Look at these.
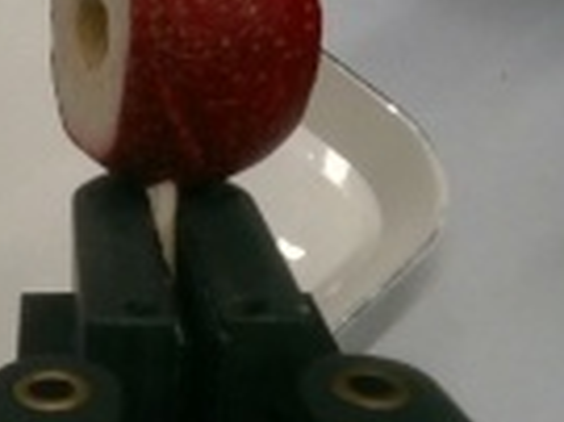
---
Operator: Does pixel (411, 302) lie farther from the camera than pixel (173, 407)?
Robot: Yes
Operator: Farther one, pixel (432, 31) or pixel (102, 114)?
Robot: Pixel (432, 31)
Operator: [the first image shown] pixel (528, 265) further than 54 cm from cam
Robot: No
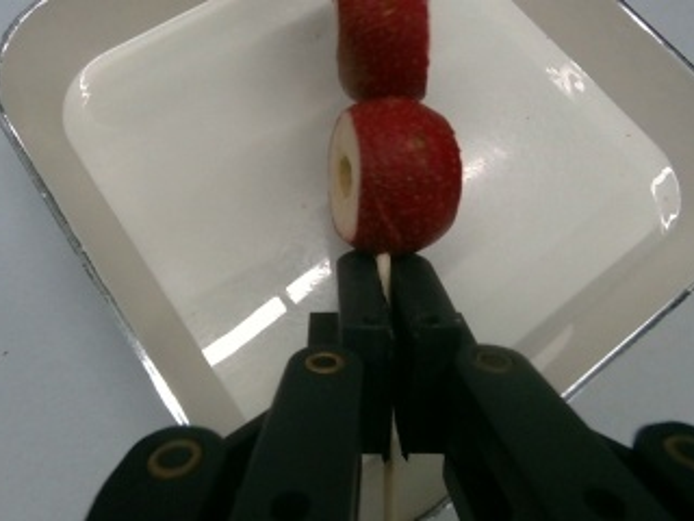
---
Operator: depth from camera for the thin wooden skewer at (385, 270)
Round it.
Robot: 9 cm
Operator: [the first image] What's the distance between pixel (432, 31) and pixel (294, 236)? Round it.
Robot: 9 cm
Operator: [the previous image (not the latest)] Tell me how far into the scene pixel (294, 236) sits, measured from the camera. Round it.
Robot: 22 cm
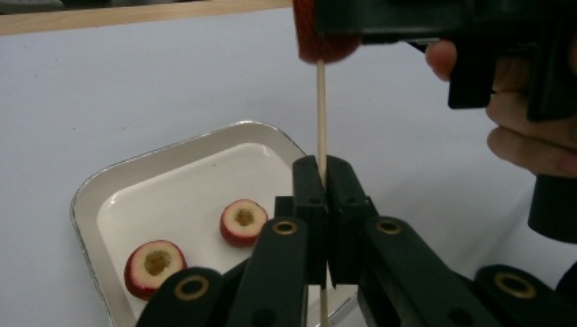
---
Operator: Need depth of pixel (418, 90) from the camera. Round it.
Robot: 37 cm
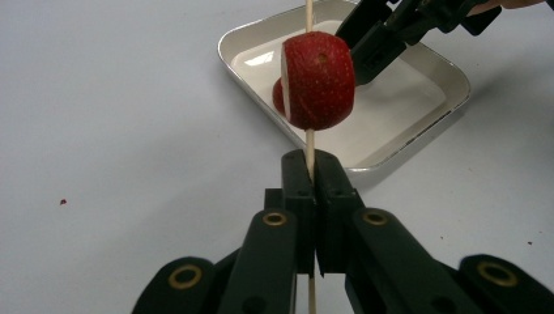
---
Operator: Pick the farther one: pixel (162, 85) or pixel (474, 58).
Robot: Pixel (474, 58)
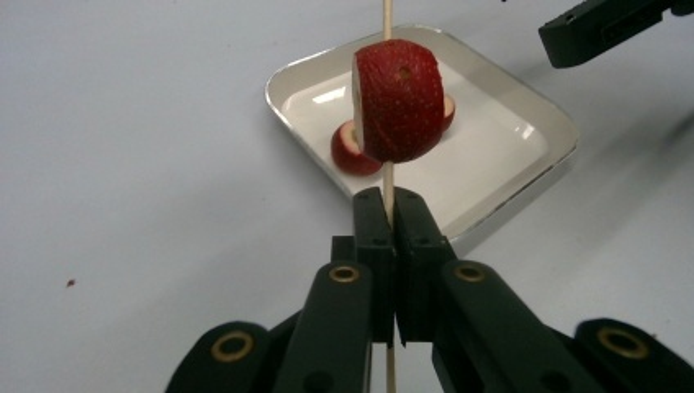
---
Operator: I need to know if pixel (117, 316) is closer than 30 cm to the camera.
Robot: Yes
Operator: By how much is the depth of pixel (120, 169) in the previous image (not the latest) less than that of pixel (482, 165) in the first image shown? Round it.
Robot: 9 cm
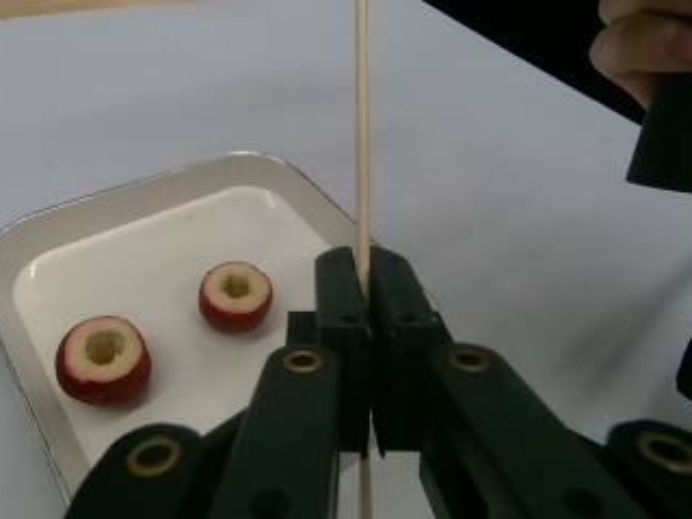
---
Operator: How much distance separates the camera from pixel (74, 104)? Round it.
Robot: 27 cm
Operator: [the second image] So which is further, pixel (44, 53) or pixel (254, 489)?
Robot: Pixel (44, 53)
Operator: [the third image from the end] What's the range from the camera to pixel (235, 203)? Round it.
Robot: 16 cm
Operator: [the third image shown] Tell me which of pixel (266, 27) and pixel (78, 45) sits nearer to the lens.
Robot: Pixel (78, 45)
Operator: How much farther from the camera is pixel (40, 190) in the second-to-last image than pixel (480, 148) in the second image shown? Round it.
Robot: 5 cm
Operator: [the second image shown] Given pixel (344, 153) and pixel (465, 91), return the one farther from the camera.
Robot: Pixel (465, 91)
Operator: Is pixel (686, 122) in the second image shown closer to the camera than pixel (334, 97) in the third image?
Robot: Yes
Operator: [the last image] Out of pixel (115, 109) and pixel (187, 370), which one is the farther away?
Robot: Pixel (115, 109)
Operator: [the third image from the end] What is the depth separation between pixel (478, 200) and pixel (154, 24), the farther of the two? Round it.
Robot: 7 cm
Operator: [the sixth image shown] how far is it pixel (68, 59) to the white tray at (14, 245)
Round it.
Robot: 18 cm
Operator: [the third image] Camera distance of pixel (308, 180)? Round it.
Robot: 9 cm
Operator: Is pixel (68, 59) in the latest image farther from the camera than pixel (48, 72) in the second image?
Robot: Yes
